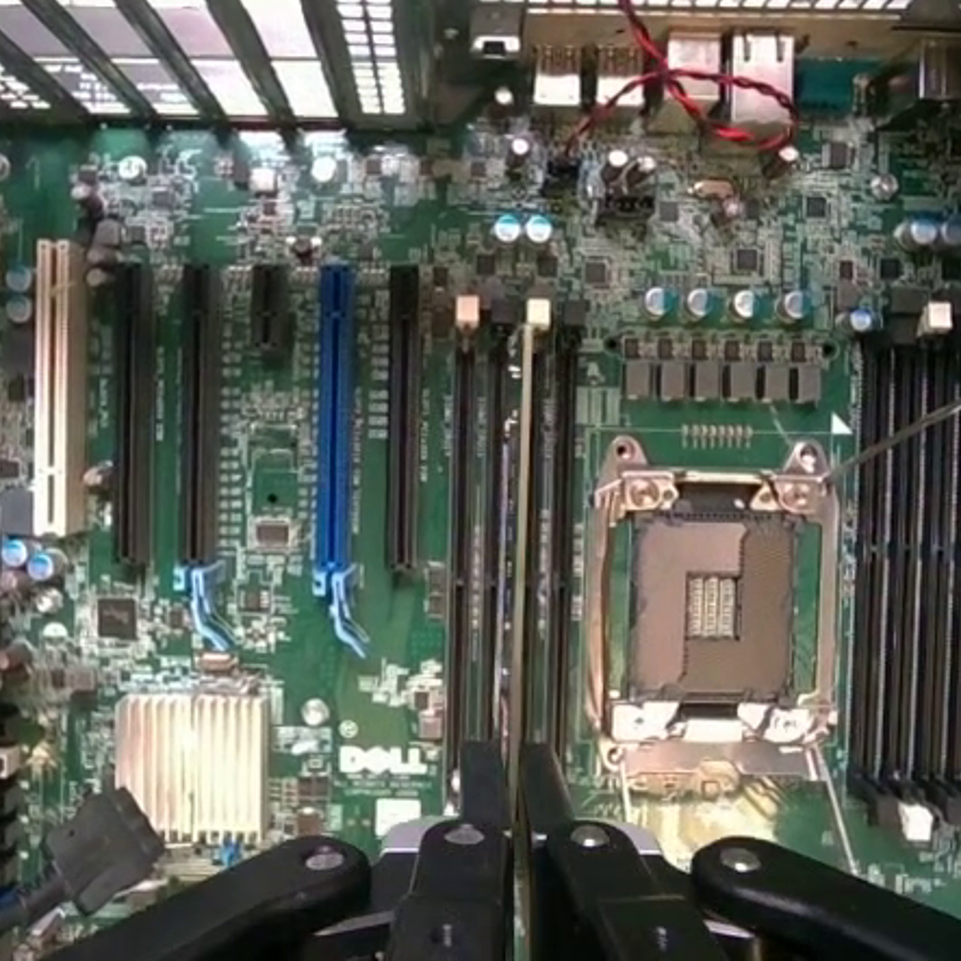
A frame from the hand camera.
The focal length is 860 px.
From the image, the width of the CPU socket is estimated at 3.1 in.
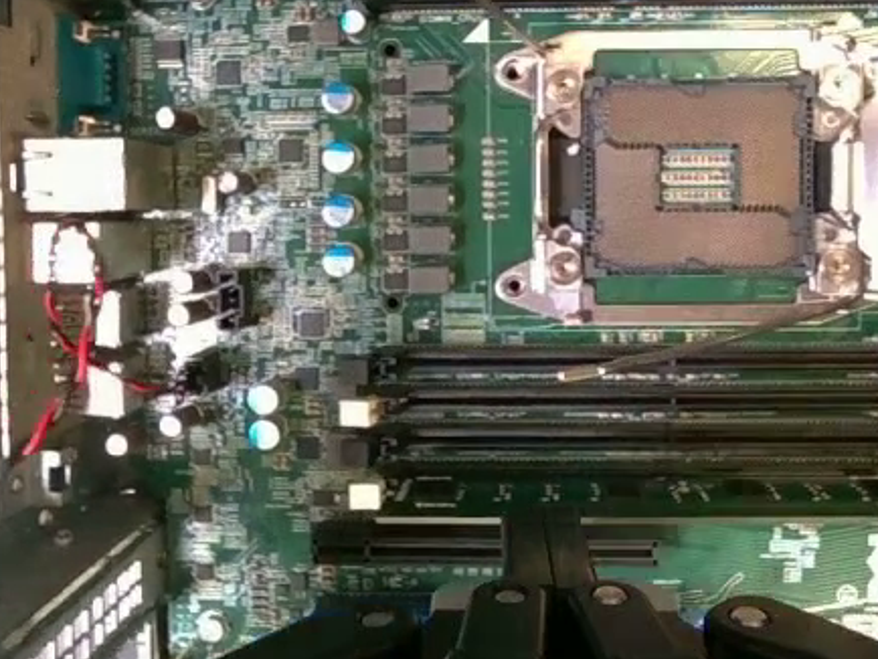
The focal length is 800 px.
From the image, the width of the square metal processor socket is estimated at 2.3 in.
